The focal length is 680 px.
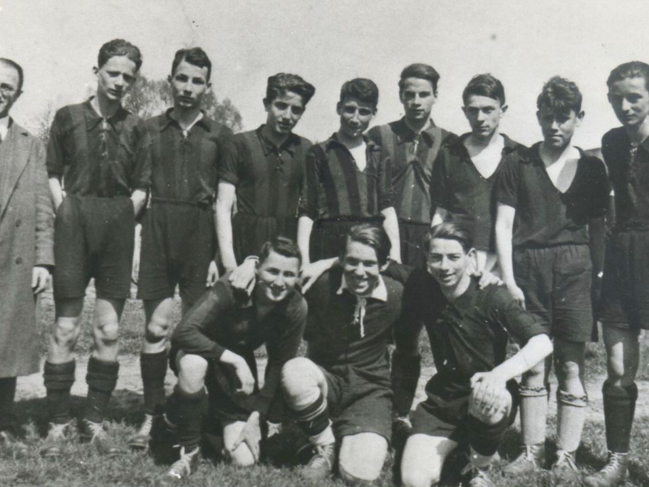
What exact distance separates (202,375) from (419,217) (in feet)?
6.23

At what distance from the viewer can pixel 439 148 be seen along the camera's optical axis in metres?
4.66

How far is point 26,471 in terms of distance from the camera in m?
3.70

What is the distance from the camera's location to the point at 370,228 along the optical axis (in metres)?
3.90

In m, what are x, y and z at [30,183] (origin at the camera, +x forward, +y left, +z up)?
(4.12, 1.78, 0.36)

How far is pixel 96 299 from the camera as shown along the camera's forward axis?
4.29m

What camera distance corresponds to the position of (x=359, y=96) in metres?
4.49

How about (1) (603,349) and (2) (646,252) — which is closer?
(2) (646,252)

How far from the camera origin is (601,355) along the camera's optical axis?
292 inches

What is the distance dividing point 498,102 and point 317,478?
2.57 m

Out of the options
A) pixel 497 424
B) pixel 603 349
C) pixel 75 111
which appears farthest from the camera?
pixel 603 349

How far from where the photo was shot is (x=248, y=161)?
4412 mm

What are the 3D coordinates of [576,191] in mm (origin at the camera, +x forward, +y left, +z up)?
(4128, -1527, 315)

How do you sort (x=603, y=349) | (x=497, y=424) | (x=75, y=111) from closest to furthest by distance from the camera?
(x=497, y=424) → (x=75, y=111) → (x=603, y=349)

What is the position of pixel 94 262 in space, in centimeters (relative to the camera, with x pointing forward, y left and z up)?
(429, 145, -12)

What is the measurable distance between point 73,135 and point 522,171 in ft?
9.15

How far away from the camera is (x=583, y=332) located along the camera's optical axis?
404 cm

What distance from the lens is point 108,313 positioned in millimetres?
4302

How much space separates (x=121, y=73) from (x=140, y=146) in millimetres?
470

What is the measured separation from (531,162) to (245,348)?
6.85 feet

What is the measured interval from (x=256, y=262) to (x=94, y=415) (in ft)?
4.95

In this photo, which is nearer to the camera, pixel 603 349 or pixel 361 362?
pixel 361 362
